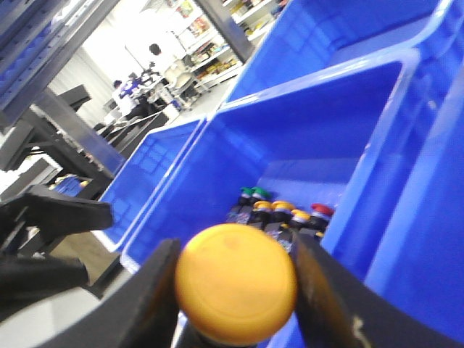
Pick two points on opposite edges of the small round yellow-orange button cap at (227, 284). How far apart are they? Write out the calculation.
True span ≈ 3.4 cm
Endpoints: (175, 284), (296, 284)
Apparent span = 296 - 175 = 121 px
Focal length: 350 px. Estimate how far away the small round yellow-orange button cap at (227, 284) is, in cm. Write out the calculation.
Depth = focal length * true span / apparent span = 350 * 3.4 / 121 = 9.8 cm
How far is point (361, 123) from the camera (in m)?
0.458
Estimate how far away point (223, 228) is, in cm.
11.2
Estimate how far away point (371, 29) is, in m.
0.729
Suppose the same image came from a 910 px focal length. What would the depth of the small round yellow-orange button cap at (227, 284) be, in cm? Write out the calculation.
Depth = focal length * true span / apparent span = 910 * 3.4 / 121 = 25.6 cm
